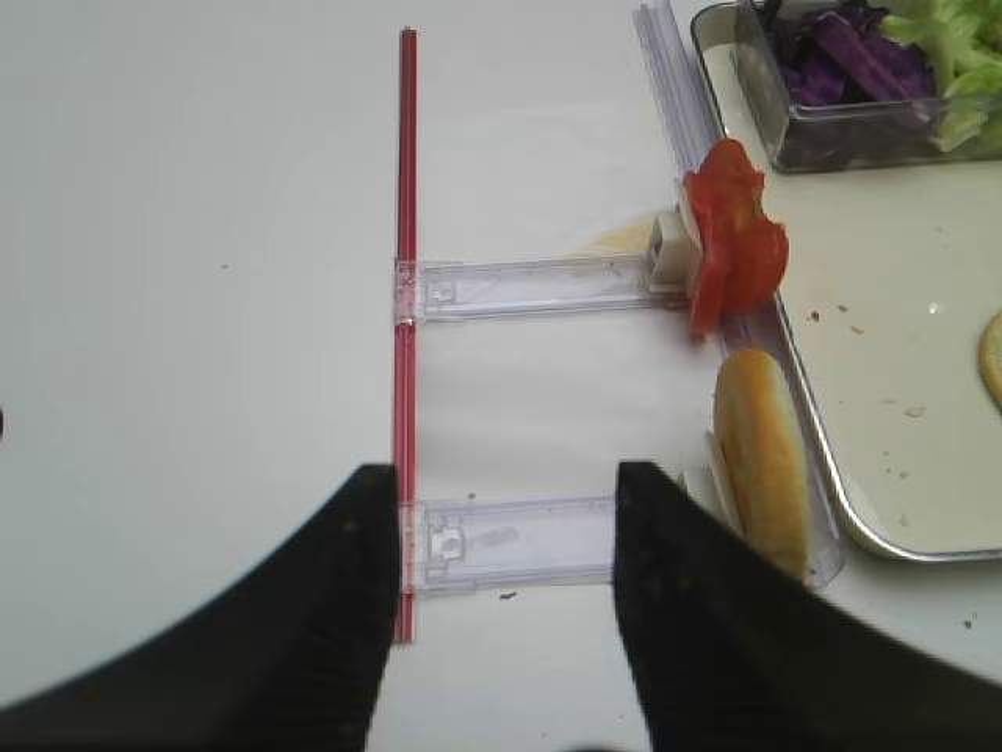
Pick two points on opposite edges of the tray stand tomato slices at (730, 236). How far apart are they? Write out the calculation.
Real size: about 3.8 cm
Edge pixels: (698, 238), (785, 234)
Size in pixels = sqrt((785 - 698)^2 + (238 - 234)^2) = 87 px
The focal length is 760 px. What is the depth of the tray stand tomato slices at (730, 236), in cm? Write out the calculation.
Distance from the camera = focal length * real size / size in pixels = 760 * 3.8 / 87 = 33.2 cm
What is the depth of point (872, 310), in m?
0.39
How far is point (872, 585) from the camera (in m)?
0.32
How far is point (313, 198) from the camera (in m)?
0.45
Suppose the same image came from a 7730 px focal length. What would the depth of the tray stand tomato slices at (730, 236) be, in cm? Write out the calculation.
Distance from the camera = focal length * real size / size in pixels = 7730 * 3.8 / 87 = 337.6 cm
